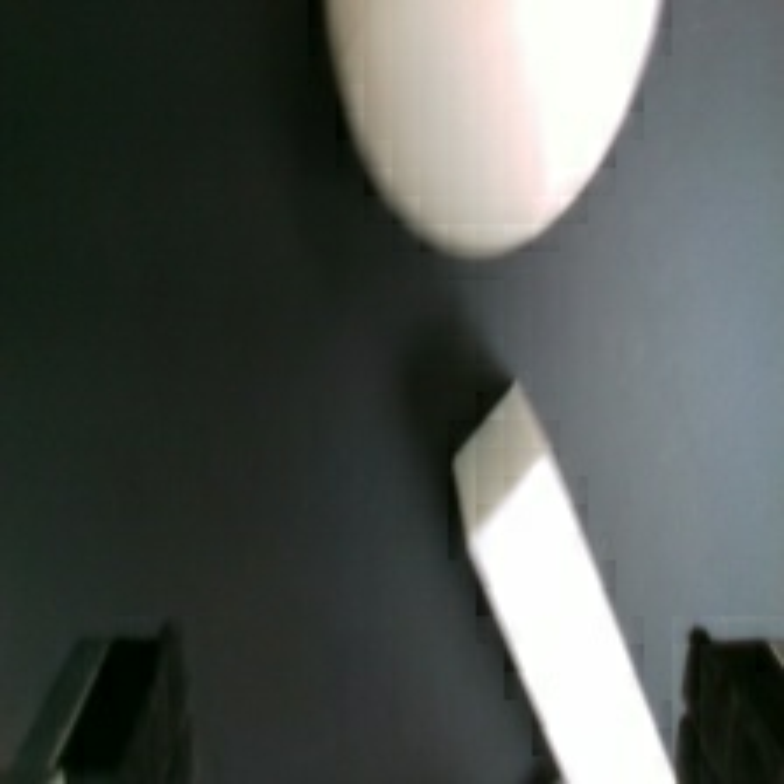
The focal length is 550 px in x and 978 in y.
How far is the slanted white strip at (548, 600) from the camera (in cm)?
11.7
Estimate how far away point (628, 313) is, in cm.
14.7
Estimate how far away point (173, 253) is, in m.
0.141
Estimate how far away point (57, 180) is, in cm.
13.8
